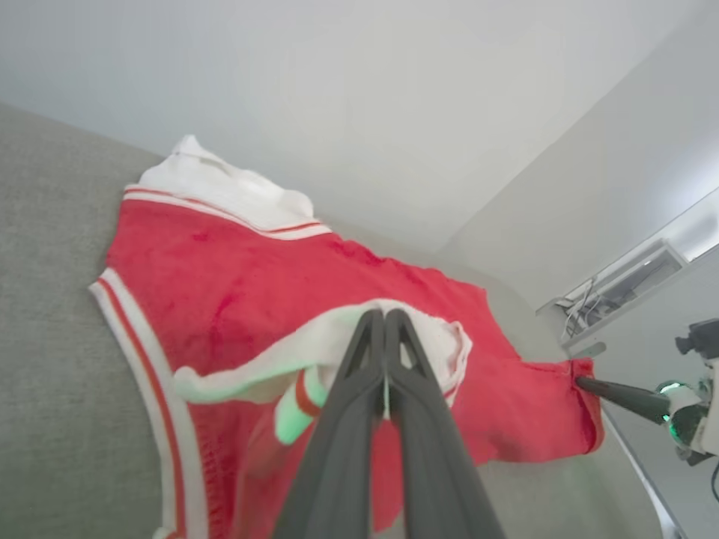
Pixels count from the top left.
Tell me by how much point (541,483) is farther from the camera than point (73,316). Round it.
Answer: About 13cm
Tell me by how much point (255,183) is farther from the camera than point (211,247). Round it.
Answer: About 7cm
Tell me by how much point (392,272) is farther from the camera than point (244,430). Round it.
Answer: About 19cm
How far are point (211,247) and point (244,430) from each other? Round it.
Answer: About 12cm
What's the depth to point (180,326)? Round it.
Answer: About 20cm
